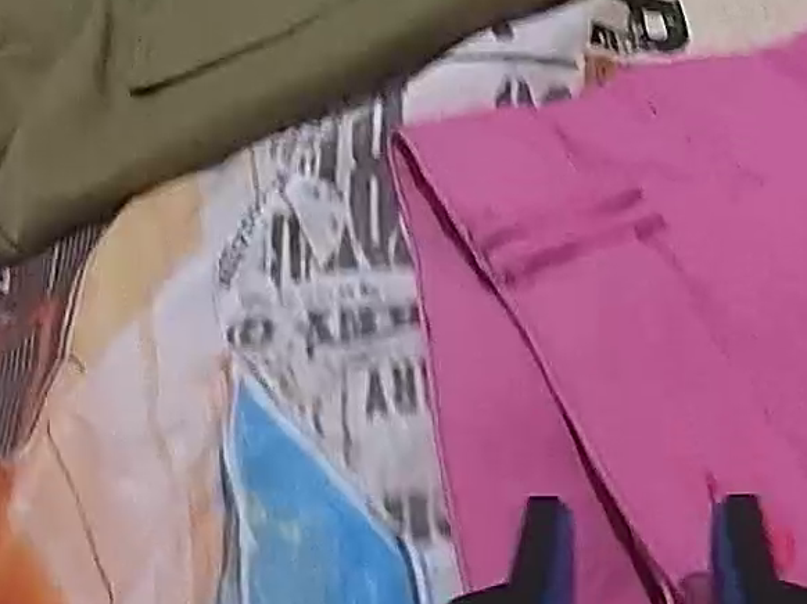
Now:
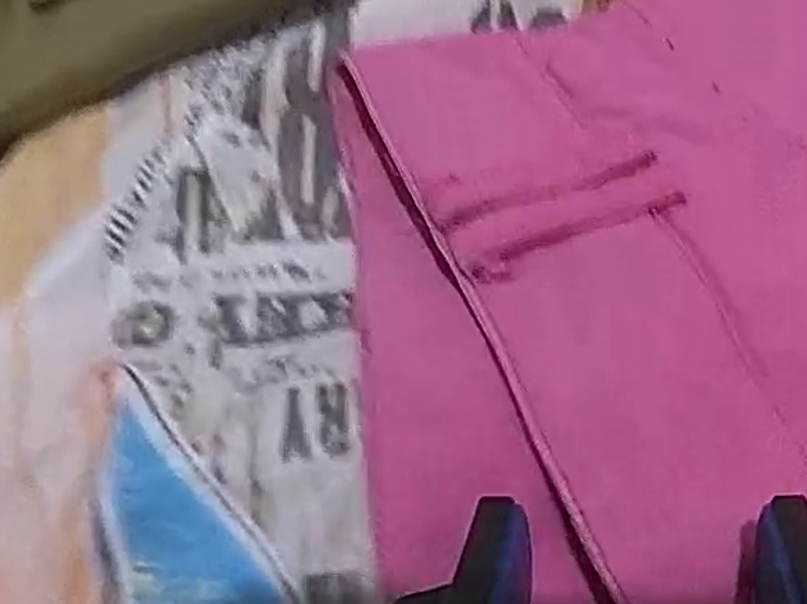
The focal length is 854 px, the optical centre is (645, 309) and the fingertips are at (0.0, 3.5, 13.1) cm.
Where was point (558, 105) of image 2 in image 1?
[565, 160]
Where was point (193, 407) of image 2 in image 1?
[296, 385]
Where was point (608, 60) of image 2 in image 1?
[605, 123]
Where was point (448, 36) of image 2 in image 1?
[479, 112]
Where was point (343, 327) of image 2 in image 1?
[409, 326]
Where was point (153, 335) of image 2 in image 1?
[259, 338]
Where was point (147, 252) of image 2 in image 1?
[251, 279]
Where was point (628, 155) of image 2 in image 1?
[618, 192]
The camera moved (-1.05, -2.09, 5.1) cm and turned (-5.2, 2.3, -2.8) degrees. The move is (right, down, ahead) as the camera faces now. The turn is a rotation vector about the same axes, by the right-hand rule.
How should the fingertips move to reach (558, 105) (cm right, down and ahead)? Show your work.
In image 1: (565, 160)
Lens distortion: small
With the camera's turn undone = (565, 160) rotated by (5.2, -2.3, 2.8) degrees = (538, 73)
Shift in y = 73 - 105 = -32 px
Pixels from centre = 73 - 309 = -236 px
Depth = (focal length * move down - pixels from centre * move ahead) / shift = (854 * (-2.09) - (-236) * 5.1) / (-32) = (-1784.86 - (-1203.6)) / (-32) = -581.26 / (-32) = 18.2 cm
Right of the camera = (x - centre x) * depth / focal length = (558 - 645) * 18.2 / 854 = -1.9 cm
Down from the camera = (y - centre y) * depth / focal length = (105 - 309) * 18.2 / 854 = -4.3 cm
Offset = (right, down, depth) - fingertips = (-1.9, -4.3, 18.2) - (0.0, 3.5, 13.1) = (-1.9, -7.8, 5.1) cm
Between the fingers? no
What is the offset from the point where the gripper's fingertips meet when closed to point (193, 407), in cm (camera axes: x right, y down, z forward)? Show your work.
In image 1: (296, 385)
Lens distortion: large, but it has little effect on this depth
With the camera's turn undone = (296, 385) rotated by (5.2, -2.3, 2.8) degrees = (255, 290)
Shift in y = 290 - 407 = -117 px
Pixels from centre = 290 - 309 = -19 px
Depth = (focal length * move down - pixels from centre * move ahead) / shift = (854 * (-2.09) - (-19) * 5.1) / (-117) = (-1784.86 - (-96.9)) / (-117) = -1687.96 / (-117) = 14.4 cm
Right of the camera: about -8.5 cm
Down from the camera: about 1.9 cm
Offset = (right, down, depth) - fingertips = (-8.5, 1.9, 14.4) - (0.0, 3.5, 13.1) = (-8.5, -1.6, 1.3) cm
Between the fingers? no
